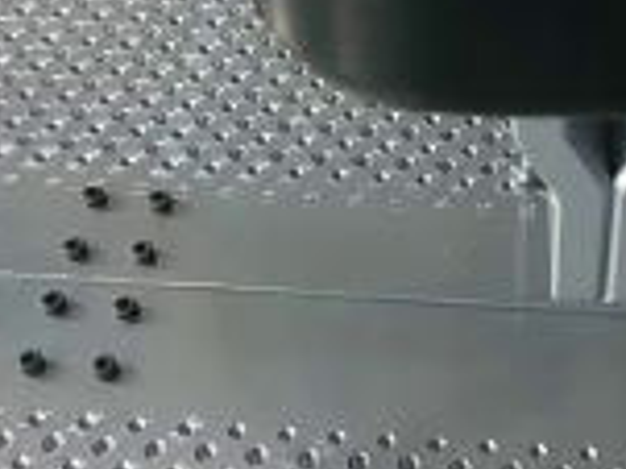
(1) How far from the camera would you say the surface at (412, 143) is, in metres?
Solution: 0.605 metres
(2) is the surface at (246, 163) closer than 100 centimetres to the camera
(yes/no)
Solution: Yes
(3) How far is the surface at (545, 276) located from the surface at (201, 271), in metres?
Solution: 0.151 metres
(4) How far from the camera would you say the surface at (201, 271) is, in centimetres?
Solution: 56.8 centimetres
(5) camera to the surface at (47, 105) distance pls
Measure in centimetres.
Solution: 64.3 centimetres
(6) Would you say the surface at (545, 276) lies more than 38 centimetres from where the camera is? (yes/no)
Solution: Yes
